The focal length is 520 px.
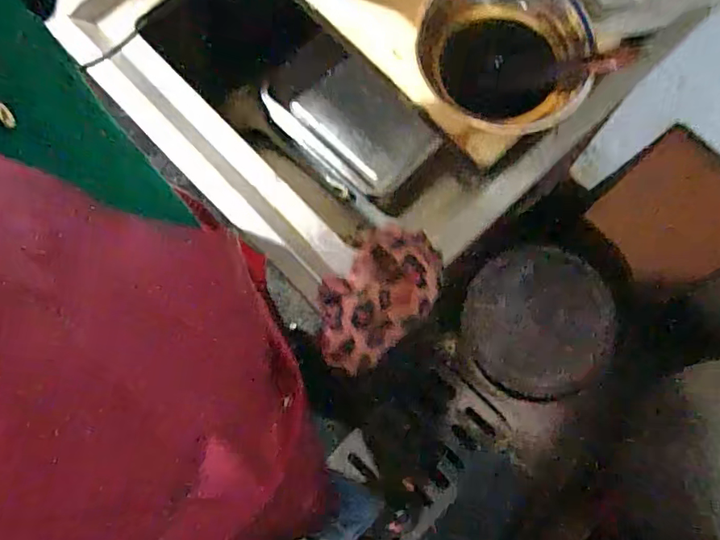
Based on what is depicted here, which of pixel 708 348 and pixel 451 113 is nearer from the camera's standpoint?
pixel 451 113

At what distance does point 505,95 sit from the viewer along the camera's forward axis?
0.627m

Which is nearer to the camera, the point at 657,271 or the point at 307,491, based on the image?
the point at 657,271

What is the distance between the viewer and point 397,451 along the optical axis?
1.334m

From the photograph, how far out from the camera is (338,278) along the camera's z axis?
1.986ft

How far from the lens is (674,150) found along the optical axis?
3.394 feet

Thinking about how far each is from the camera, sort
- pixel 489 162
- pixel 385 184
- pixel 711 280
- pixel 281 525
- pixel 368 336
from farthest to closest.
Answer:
pixel 281 525 → pixel 711 280 → pixel 385 184 → pixel 489 162 → pixel 368 336

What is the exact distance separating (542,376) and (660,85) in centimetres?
63.2

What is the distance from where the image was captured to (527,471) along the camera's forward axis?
1265 millimetres

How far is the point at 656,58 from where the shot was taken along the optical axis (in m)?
0.717

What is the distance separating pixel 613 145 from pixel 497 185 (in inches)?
26.66

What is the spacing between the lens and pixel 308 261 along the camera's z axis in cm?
61.7

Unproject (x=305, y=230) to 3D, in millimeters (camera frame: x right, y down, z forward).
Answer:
(-65, -47, 636)

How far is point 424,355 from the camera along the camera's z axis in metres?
1.338

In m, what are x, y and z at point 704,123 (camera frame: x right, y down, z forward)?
(0.644, -0.272, 0.960)

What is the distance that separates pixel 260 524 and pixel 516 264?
2.933 ft

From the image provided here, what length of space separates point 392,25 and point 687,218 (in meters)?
0.821

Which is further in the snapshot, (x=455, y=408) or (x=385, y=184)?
(x=455, y=408)

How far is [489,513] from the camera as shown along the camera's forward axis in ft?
4.215

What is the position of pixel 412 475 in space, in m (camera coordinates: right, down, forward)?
(0.136, 0.533, 1.302)

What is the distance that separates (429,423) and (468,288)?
38.5 cm

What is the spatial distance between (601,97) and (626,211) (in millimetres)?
621

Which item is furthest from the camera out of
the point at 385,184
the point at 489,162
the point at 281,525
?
the point at 281,525
